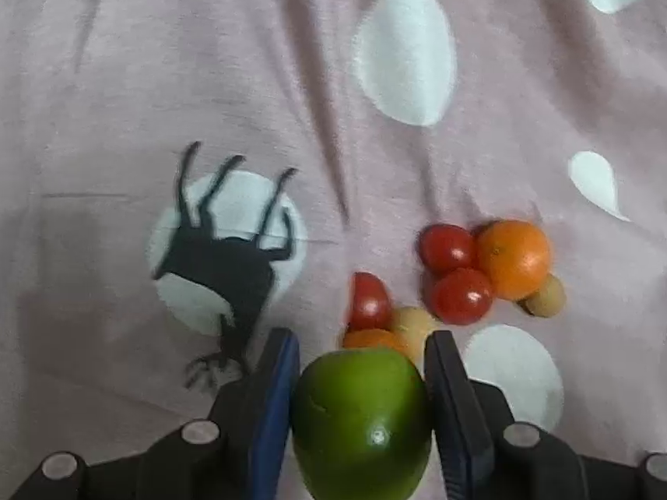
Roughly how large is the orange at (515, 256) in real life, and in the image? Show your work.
Physical span ≈ 4.5 cm
Edge pixels: (494, 223), (537, 291)
Span in pixels = sqrt((537 - 494)^2 + (291 - 223)^2) = 80 px
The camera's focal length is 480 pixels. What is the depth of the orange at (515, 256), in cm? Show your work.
Distance = focal length * physical span / span in pixels = 480 * 4.5 / 80 = 27.0 cm
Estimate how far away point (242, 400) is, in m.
0.089
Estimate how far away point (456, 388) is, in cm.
9.3
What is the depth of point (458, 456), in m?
0.076
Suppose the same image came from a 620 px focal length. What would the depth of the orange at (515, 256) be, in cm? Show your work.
Distance = focal length * physical span / span in pixels = 620 * 4.5 / 80 = 34.9 cm
